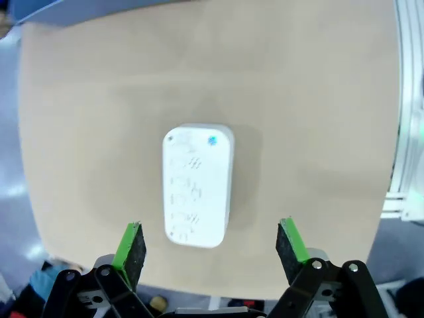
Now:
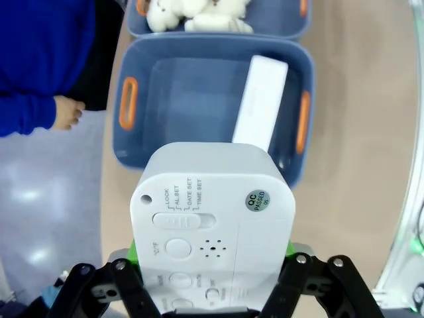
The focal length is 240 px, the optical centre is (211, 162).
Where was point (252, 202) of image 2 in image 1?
moved
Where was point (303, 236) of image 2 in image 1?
[260, 71]
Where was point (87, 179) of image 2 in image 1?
hidden
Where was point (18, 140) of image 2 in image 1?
out of view
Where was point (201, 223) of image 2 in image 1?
moved
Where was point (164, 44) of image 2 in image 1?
out of view
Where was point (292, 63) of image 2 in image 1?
out of view
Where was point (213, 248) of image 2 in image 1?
moved
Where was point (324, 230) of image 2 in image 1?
[291, 59]
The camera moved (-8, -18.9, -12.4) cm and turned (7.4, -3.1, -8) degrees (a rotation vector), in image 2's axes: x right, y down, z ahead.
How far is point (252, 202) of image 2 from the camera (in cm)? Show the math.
Same point in image 1: it moved, so can't triangulate
Depth by eye ≈ 9.0 cm
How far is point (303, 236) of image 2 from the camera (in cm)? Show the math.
Same point in image 1: (260, 71)
Lens distortion: too large to triangulate
Depth by eye ≈ 38.7 cm
